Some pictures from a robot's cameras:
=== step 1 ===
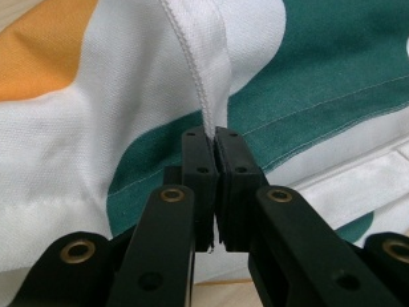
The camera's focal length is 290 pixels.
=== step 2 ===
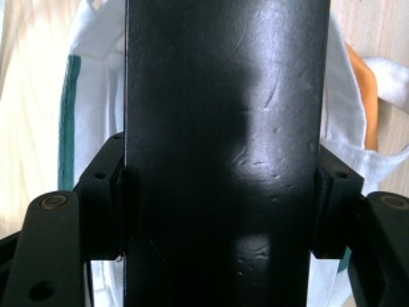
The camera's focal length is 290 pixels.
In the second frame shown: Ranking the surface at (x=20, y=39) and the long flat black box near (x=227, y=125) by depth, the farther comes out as the surface at (x=20, y=39).
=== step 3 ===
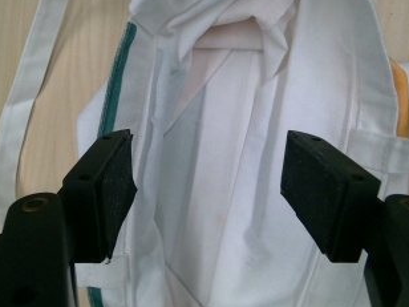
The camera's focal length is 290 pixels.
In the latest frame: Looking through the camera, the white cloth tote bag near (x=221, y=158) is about 0.249 m away.
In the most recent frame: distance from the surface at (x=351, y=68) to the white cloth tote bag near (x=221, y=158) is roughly 0.117 m
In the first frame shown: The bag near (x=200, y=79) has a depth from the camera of 0.099 m.
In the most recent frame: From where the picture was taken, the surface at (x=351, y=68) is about 0.196 m away.
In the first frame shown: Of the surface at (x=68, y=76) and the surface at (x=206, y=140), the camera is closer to the surface at (x=206, y=140).
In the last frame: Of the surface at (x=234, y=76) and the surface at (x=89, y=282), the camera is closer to the surface at (x=89, y=282).
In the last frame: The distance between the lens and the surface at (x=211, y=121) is 0.251 m.
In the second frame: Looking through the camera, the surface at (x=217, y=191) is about 0.080 m away.
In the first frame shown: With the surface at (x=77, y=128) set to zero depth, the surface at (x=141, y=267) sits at -0.092 m.
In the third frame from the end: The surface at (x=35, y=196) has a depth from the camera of 0.138 m.
